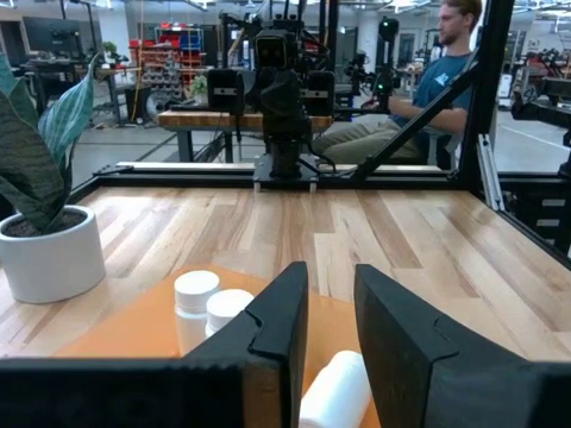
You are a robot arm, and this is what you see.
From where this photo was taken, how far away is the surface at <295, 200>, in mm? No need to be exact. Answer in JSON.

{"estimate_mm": 707}

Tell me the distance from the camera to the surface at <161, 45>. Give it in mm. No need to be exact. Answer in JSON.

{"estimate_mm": 4254}

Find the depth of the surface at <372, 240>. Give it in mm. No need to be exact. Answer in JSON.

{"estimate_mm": 554}

